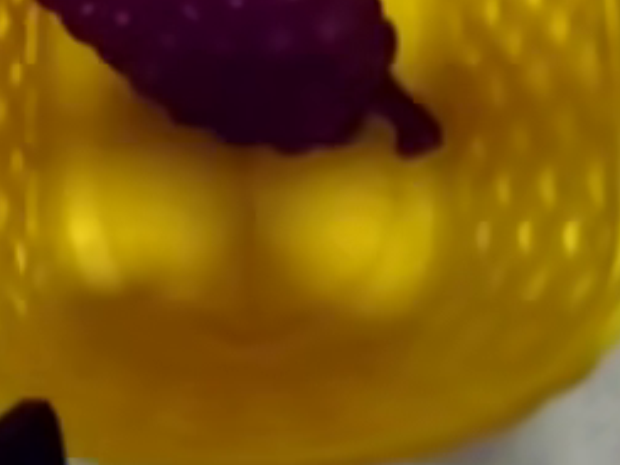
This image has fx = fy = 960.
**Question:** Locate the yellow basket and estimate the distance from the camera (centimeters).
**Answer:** x=591, y=119, 24.5cm

